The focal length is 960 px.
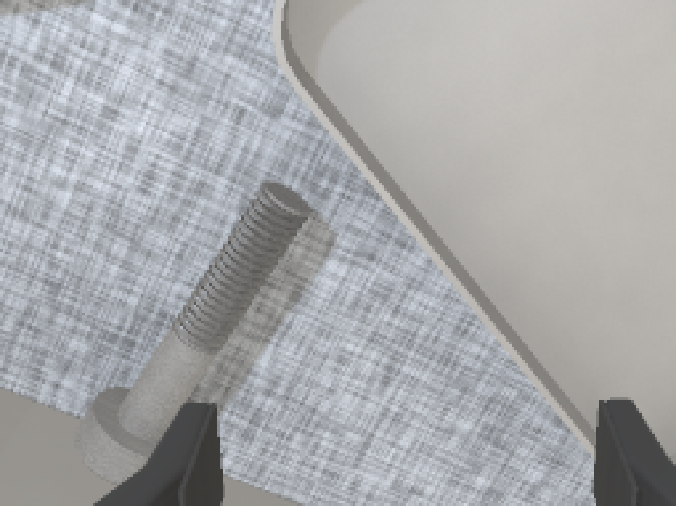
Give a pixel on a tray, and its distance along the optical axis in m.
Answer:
(634, 112), 0.266 m

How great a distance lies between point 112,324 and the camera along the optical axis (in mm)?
299

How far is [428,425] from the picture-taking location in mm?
309

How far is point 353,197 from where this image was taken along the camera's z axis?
0.922 feet

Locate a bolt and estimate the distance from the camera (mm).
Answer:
[192, 340], 276 mm

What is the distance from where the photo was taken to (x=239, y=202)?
28.3 centimetres

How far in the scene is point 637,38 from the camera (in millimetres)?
258

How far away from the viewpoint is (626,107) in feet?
0.870

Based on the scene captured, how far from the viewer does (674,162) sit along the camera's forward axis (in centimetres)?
27.1

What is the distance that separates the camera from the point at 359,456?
0.314 metres
